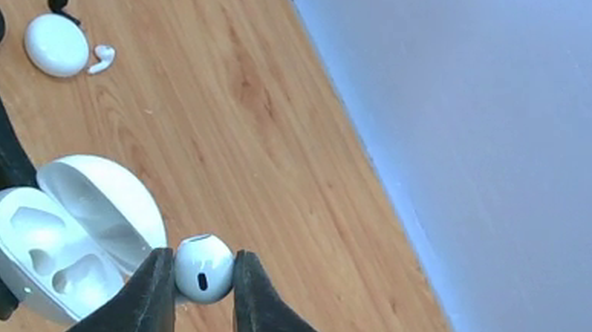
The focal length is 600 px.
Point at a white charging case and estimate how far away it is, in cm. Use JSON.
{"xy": [63, 240], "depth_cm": 16.5}
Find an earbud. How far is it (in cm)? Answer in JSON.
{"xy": [202, 259], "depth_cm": 13.9}
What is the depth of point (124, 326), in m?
0.095
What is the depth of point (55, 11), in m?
0.473
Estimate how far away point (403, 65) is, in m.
0.695
